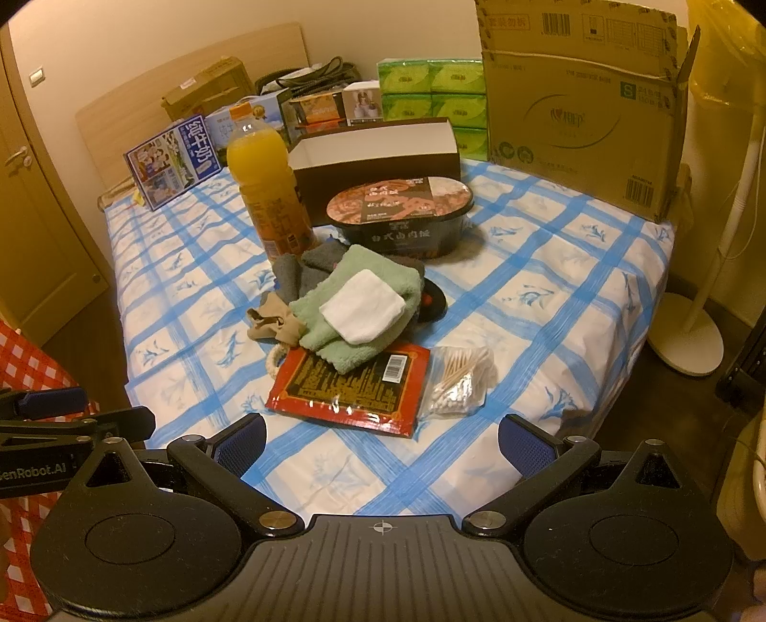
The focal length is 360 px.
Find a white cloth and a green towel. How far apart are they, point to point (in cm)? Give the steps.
White cloth: at (363, 309), depth ≈ 37.8 cm
Green towel: at (323, 339), depth ≈ 39.3 cm
Difference across the image ≈ 5.5 cm
Depth difference = 39.3 − 37.8 = 1.5 cm
Distance = √(difference across the image² + depth difference²) = √(5.5² + 1.5²) = 5.7 cm
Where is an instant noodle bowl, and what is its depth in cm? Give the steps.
Position in the image: (395, 216)
Opposite edges: (334, 224), (464, 214)
Size in the image = √((464 − 334)² + (224 − 214)²) = 130 px
Real size ≈ 17.6 cm
Distance = focal length × real size / size in the image = 360 × 17.6 / 130 = 48.7 cm
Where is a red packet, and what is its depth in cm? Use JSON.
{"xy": [378, 396], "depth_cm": 35.2}
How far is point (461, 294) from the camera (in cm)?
45.9
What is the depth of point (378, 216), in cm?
45.8
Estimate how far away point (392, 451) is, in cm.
32.3
